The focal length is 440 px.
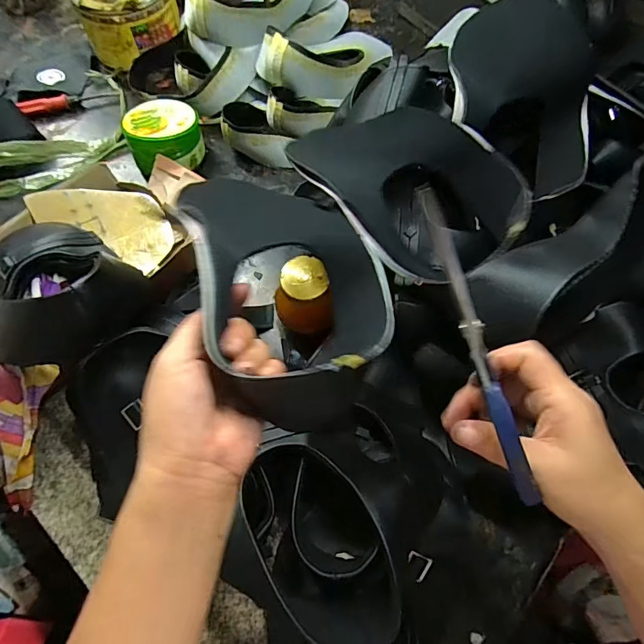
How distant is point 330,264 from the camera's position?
0.356m

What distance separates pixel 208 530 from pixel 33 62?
2.760ft

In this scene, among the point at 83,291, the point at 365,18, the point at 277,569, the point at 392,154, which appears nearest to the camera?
the point at 83,291

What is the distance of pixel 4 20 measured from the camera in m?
0.798

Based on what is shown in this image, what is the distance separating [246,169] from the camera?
646 mm

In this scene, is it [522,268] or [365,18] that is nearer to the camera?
[522,268]

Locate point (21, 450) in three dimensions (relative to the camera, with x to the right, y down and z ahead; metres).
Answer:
(-0.288, 0.123, 0.422)

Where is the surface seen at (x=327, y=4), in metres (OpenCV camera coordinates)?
(0.010, -0.589, 0.816)

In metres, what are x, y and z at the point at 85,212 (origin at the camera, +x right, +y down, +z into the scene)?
(-0.285, -0.132, 0.530)

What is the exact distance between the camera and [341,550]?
39.8 cm

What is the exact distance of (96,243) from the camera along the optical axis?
490mm

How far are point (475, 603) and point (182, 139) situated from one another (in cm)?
64.1

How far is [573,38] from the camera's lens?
463mm

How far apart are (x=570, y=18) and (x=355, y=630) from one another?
2.012 ft

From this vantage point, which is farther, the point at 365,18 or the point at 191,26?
the point at 365,18

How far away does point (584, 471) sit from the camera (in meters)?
0.245

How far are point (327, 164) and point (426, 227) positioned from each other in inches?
4.88

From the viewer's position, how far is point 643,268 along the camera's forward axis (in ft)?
1.522

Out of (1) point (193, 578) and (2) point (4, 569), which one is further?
(2) point (4, 569)

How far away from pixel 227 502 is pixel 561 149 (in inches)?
20.48

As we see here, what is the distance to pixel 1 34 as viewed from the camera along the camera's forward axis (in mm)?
774

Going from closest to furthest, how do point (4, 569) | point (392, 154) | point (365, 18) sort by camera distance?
point (392, 154), point (4, 569), point (365, 18)

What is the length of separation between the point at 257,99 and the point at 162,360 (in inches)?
22.92
